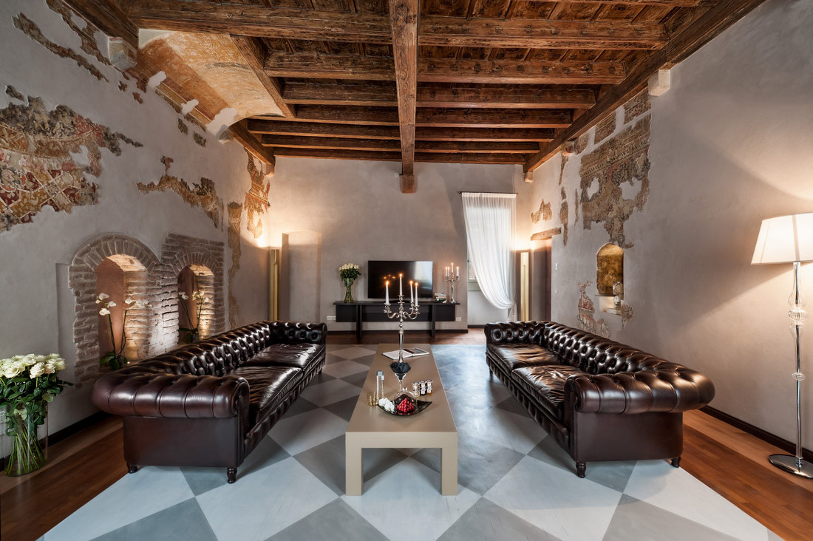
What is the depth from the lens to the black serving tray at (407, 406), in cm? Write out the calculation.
Opposite edges: (381, 409), (431, 402)
Actual span across the line of sight ~ 33.9 cm
Span in pixels = sqrt((431 - 381)**2 + (409 - 402)**2) = 50 px
Focal length ~ 330 px
Distance from the camera = focal length * actual span / span in pixels = 330 * 33.9 / 50 = 223.7 cm
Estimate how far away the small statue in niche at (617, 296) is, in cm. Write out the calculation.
Opposite edges: (617, 281), (617, 309)
Actual span across the line of sight ~ 36.3 cm
Span in pixels = 309 - 281 = 28 px
Distance from the camera = focal length * actual span / span in pixels = 330 * 36.3 / 28 = 427.8 cm
